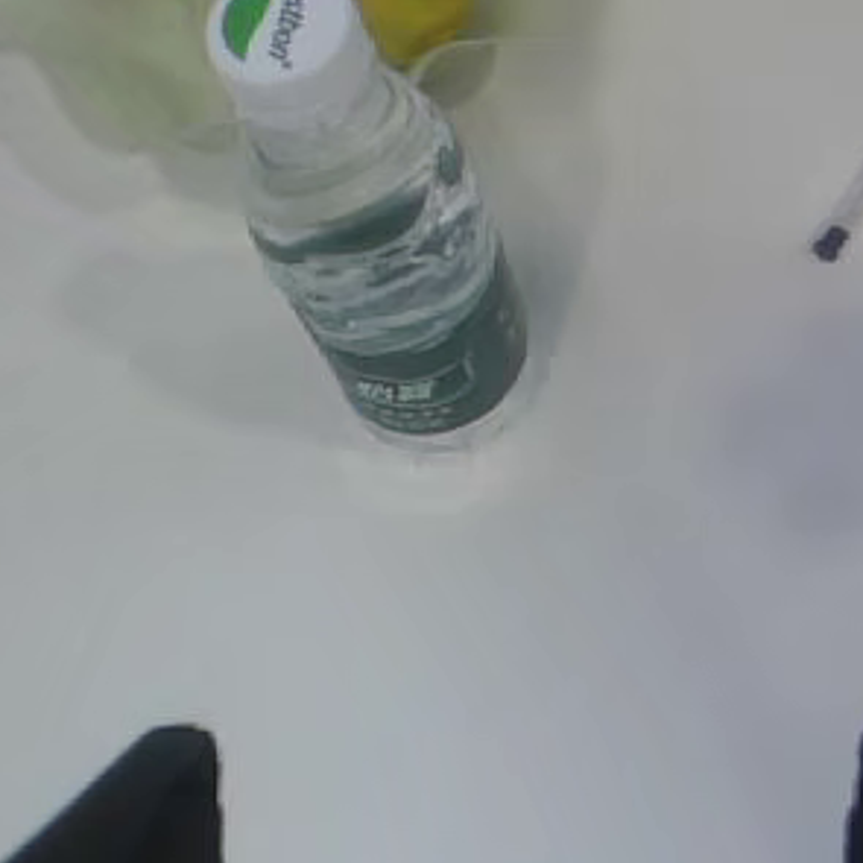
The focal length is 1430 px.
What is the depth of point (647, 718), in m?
0.408
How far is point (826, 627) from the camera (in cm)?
41.0
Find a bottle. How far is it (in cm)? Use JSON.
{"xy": [370, 220], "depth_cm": 33.2}
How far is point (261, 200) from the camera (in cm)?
33.3
